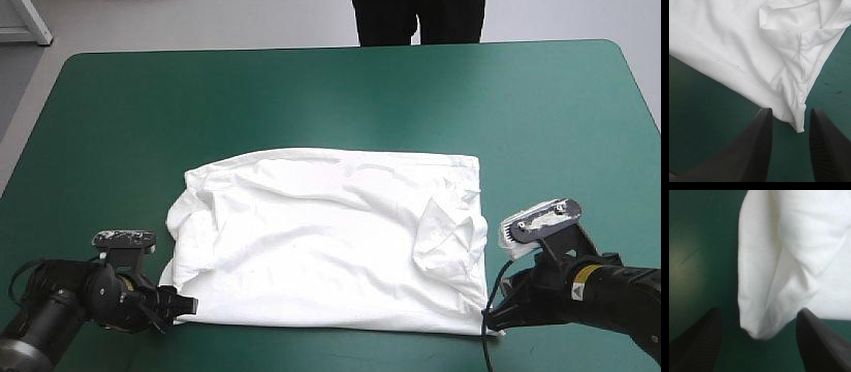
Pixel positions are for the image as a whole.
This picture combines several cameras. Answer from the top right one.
Q1. I need the distance from the fingertips to the T-shirt located at <714, 25>. In inches, please. Just the number.
A1. 8.7

Q2. I need the approach-axis distance from the fingertips to the hemmed sleeve located at <824, 33>. In inches, please. Just the number.
A2. 6.5

Q3. How far is the hemmed sleeve located at <824, 33> displaced sideways from the gripper fingers in inches? Just the number. Use signs: + is right.
A3. +1.7

